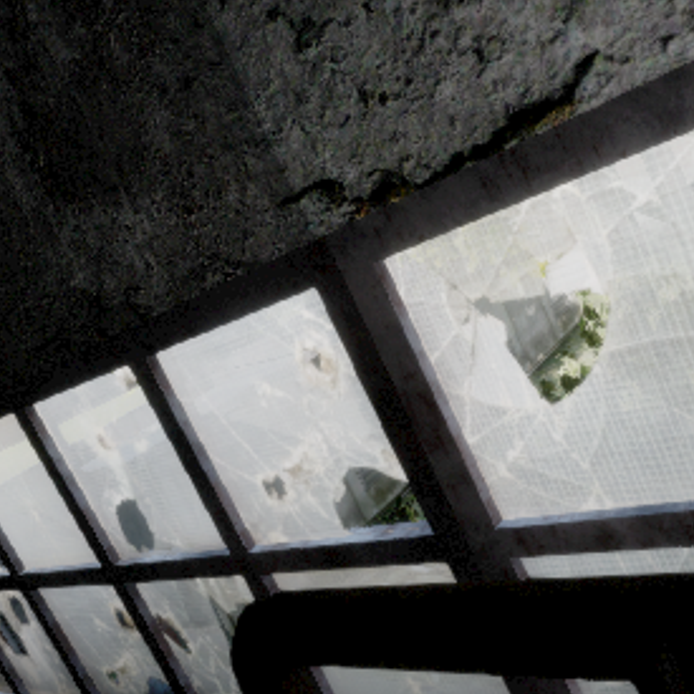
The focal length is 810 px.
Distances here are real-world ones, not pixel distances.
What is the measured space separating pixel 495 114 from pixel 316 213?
75 centimetres

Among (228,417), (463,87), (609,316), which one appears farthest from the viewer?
(609,316)

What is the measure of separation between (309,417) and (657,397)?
21.2 ft

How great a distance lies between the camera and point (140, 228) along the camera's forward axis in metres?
3.34

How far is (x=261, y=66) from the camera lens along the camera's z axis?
265 centimetres

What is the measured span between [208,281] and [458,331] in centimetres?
1598

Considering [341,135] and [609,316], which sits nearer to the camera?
[341,135]

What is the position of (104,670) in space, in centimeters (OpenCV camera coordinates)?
(-428, 577, 1443)

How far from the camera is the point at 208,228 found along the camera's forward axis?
10.2 feet

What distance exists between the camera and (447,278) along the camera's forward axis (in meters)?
18.6

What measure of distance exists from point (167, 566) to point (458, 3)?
131 inches

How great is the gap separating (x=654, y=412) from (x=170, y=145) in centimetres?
1271

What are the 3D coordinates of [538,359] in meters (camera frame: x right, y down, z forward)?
(4.99, 0.34, 20.55)

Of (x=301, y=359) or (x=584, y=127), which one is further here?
(x=301, y=359)

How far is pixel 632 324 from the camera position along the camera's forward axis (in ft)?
61.7

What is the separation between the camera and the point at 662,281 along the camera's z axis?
21989mm

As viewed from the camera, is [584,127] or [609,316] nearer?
[584,127]

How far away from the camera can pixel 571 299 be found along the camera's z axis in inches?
885

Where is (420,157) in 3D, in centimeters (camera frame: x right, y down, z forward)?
(23, -56, 242)

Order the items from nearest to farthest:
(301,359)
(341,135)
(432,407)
(341,135), (432,407), (301,359)

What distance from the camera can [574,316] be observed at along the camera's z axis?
22350 mm

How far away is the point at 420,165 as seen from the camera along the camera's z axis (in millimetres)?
2433

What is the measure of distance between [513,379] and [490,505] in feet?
55.9
